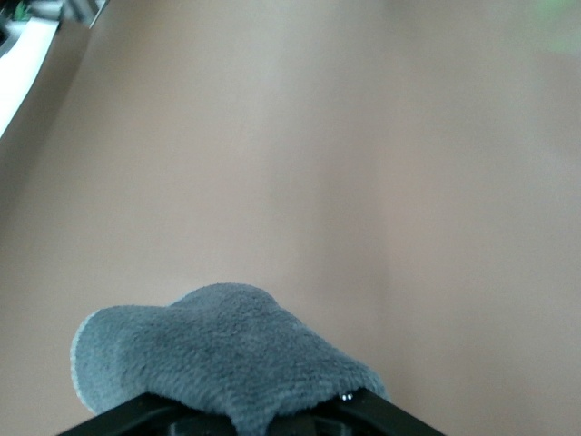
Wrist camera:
Query: What depth would a depth sensor at the camera report for the spot at column 35, row 97 (mm)?
Result: Approximately 505 mm.
Query: What depth would a depth sensor at the camera report for the spot at column 249, row 153 (mm)?
Result: Approximately 494 mm.
Query: What depth would a depth sensor at the camera report for the spot at column 286, row 66 (mm)?
Result: Approximately 570 mm.
Query: What depth would a depth sensor at the camera report for the spot at column 229, row 252 (mm)?
Result: Approximately 432 mm.
Query: What depth would a depth sensor at the camera report for the spot at column 231, row 423 (mm)?
Result: Approximately 91 mm.
Query: What depth would a depth sensor at the camera report for the spot at column 16, row 251 (mm)?
Result: Approximately 413 mm.
